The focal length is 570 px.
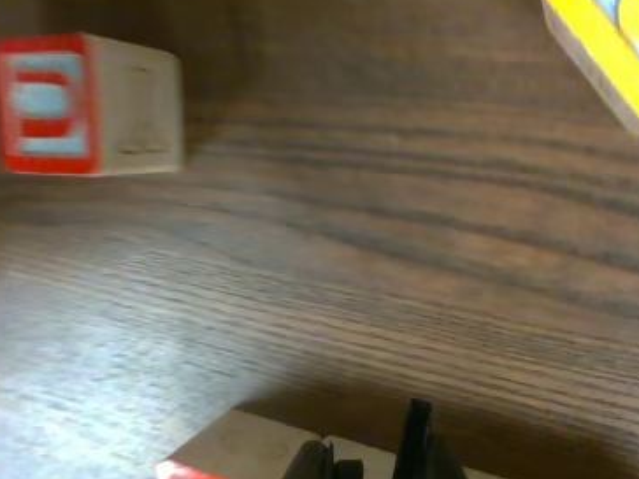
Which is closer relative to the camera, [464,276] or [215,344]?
[464,276]

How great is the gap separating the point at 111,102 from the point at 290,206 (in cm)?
4.7

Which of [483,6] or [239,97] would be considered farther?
[239,97]

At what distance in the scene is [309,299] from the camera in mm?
147

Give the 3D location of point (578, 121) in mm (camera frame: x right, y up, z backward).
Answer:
(53, 24, -116)

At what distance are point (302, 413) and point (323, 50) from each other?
94 mm

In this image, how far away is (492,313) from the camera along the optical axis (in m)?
0.13

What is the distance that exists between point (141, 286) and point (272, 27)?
0.270ft

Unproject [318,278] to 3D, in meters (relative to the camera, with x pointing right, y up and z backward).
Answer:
(0.000, -0.010, -0.145)

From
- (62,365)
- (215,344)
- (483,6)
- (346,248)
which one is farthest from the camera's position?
(62,365)

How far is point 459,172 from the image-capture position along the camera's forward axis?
12.7 centimetres

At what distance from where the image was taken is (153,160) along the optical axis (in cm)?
14.5

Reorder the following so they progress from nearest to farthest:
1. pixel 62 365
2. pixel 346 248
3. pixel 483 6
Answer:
pixel 483 6 < pixel 346 248 < pixel 62 365

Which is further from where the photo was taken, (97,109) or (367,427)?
(367,427)

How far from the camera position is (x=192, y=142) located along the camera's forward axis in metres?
0.15

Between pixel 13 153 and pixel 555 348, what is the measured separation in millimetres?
134

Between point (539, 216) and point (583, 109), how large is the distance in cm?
2.3

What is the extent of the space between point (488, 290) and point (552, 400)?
29mm

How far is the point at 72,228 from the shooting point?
17.5cm

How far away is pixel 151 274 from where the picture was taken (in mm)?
166

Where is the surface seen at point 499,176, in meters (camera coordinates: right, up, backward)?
(0.039, 0.014, -0.124)

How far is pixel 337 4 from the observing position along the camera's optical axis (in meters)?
0.13

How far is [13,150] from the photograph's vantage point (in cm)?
13.7
